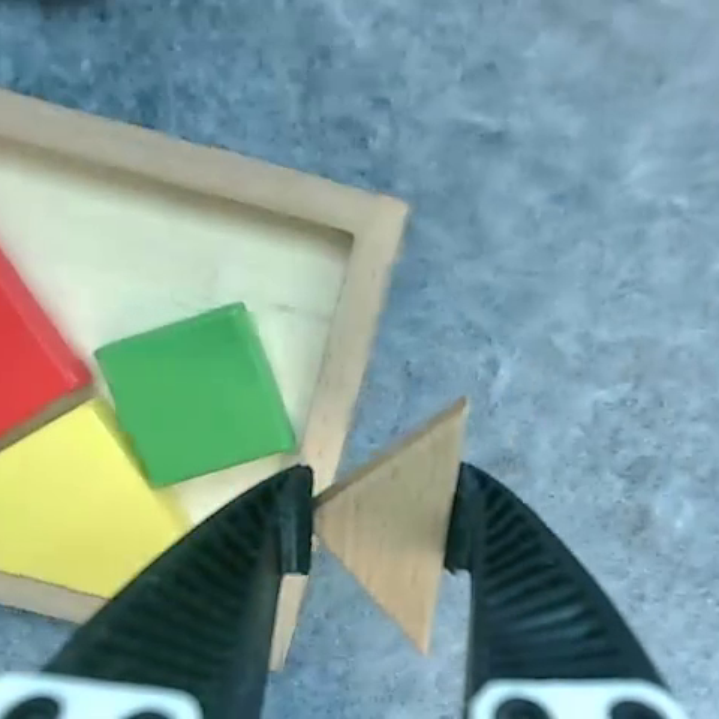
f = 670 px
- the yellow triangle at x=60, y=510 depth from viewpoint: 0.160 meters.
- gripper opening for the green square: 0.036 meters.
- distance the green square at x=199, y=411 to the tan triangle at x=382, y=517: 0.058 meters.
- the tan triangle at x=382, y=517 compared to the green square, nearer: The tan triangle.
